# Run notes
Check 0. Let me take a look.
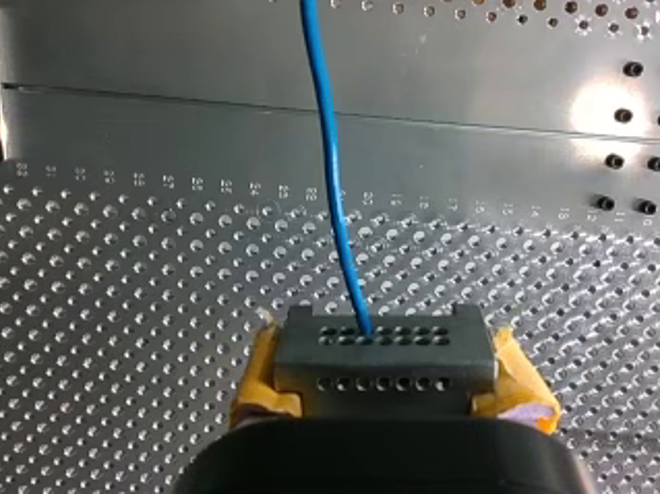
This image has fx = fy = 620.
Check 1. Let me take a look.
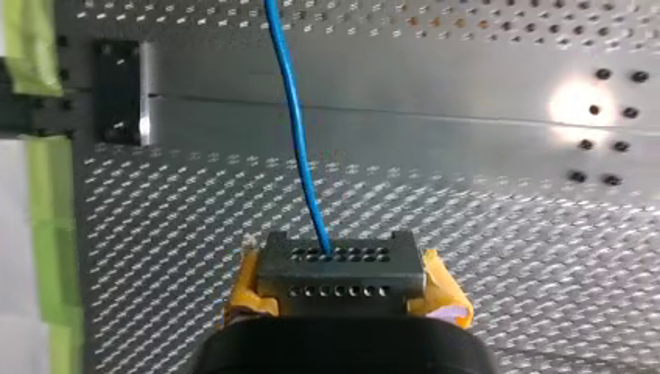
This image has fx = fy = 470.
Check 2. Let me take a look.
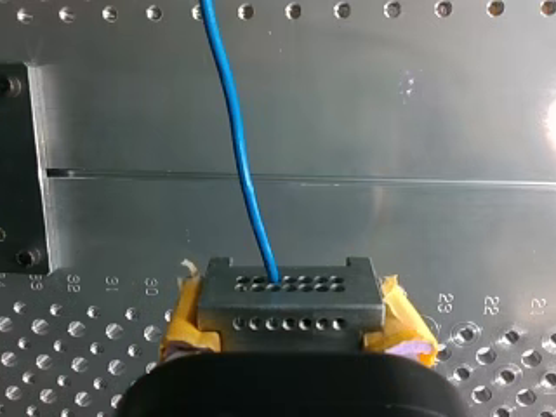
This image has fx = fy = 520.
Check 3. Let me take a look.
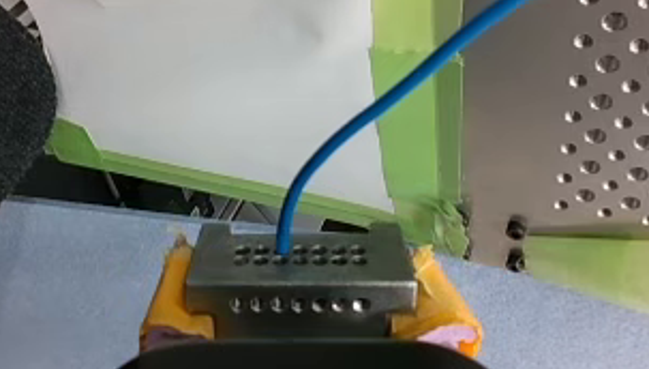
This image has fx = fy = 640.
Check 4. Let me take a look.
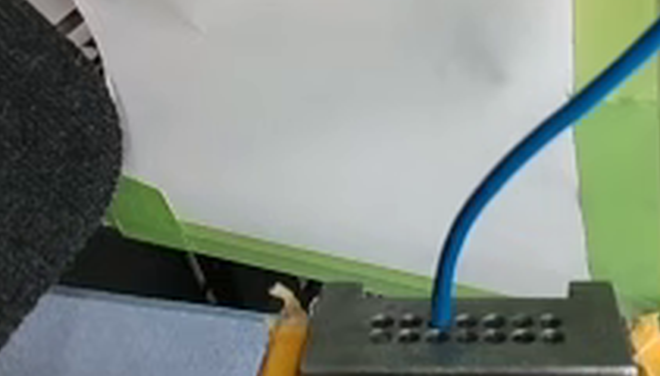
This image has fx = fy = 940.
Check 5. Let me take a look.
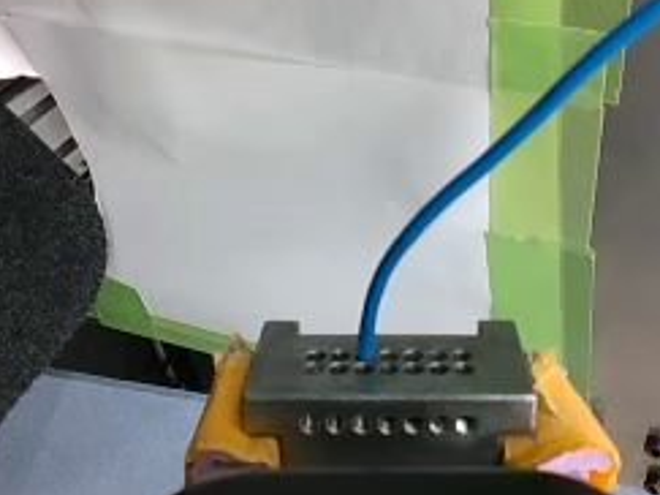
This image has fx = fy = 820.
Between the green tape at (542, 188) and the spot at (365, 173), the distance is 7.8 centimeters.
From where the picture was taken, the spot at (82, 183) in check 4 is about 47.2 centimeters away.
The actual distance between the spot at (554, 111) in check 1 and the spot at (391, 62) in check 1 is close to 15.2 centimeters.
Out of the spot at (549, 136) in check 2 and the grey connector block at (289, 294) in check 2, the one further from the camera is the spot at (549, 136) in check 2.
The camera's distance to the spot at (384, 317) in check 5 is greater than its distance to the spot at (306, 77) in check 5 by 7.3 centimeters.
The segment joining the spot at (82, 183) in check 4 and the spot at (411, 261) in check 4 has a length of 16.3 centimeters.
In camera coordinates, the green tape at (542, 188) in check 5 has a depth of 30.1 centimeters.
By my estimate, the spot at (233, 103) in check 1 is 45.2 centimeters from the camera.
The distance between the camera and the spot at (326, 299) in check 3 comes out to 11.7 centimeters.
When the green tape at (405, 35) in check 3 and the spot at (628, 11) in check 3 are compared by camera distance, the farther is the green tape at (405, 35) in check 3.
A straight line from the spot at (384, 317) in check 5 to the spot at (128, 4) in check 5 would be 18.5 centimeters long.
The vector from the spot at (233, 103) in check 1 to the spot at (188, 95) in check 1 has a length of 4.5 centimeters.
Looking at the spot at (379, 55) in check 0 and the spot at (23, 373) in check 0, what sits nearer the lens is the spot at (379, 55) in check 0.
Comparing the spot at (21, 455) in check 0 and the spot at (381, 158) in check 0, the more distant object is the spot at (21, 455) in check 0.
